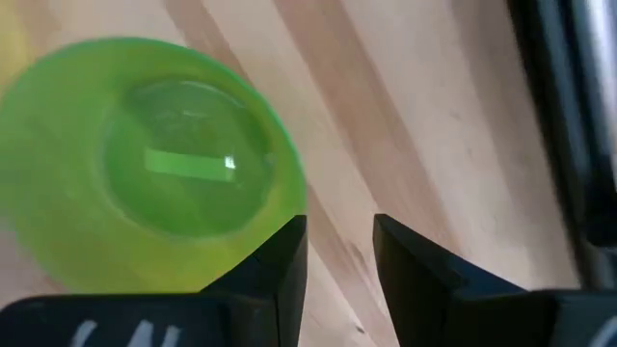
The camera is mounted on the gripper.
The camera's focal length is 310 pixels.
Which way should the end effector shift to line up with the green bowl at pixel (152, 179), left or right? left
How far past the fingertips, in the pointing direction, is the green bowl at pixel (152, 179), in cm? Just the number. 6.0
